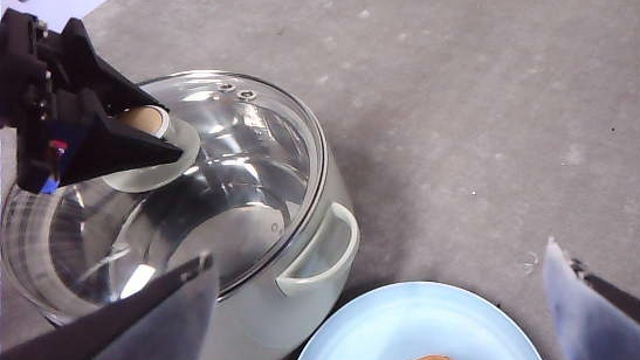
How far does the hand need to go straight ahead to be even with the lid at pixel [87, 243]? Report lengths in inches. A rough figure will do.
11 inches
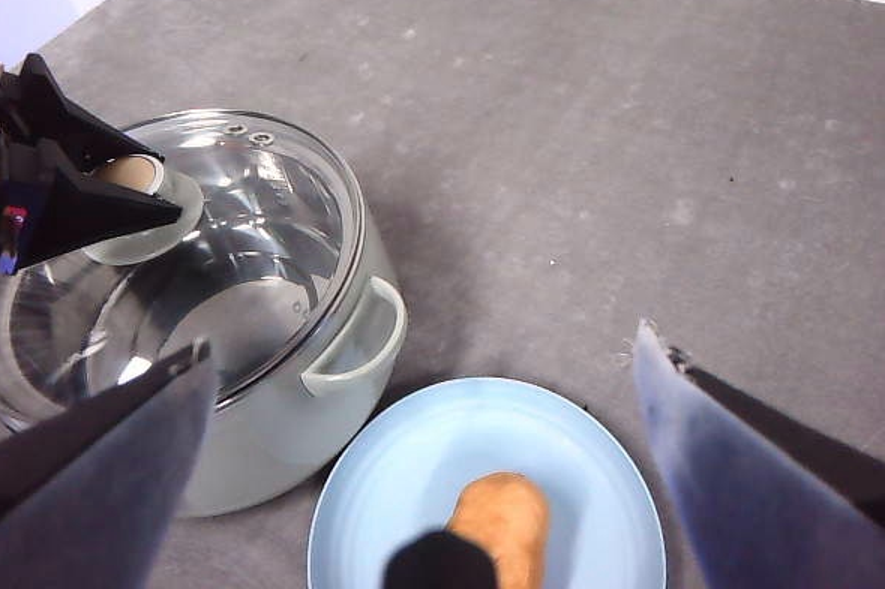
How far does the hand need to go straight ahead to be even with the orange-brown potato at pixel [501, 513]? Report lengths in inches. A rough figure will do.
7 inches
